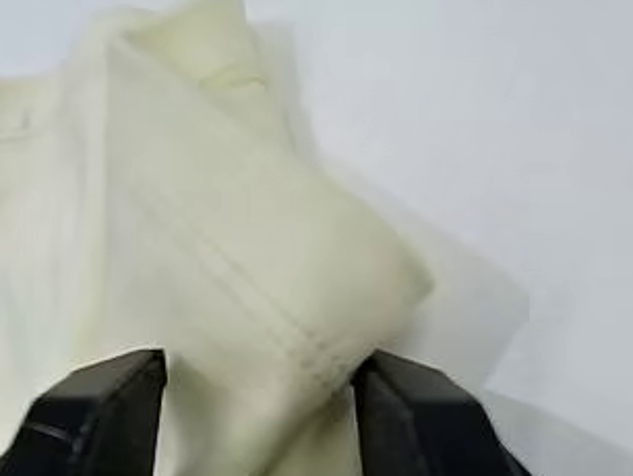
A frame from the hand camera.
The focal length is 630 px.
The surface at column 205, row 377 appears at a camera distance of 98 mm.
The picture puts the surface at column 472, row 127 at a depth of 108 mm.
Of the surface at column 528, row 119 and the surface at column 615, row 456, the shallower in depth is the surface at column 615, row 456.
